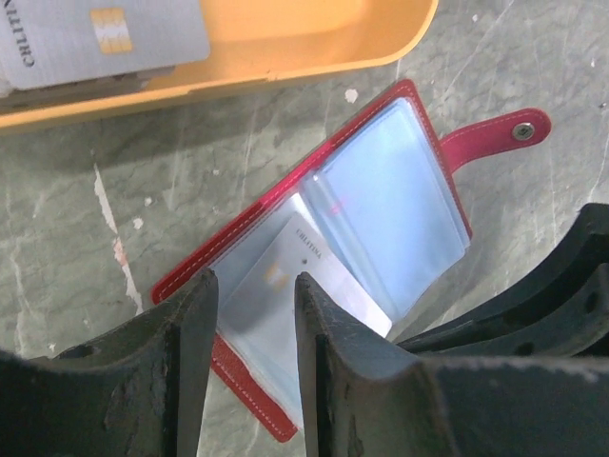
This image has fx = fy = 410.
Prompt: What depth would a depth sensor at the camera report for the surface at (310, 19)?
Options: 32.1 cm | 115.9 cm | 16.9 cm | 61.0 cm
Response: 16.9 cm

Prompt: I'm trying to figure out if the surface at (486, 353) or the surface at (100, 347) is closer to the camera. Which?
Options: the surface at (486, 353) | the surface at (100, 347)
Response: the surface at (100, 347)

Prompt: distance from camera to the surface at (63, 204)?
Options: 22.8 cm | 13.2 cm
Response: 13.2 cm

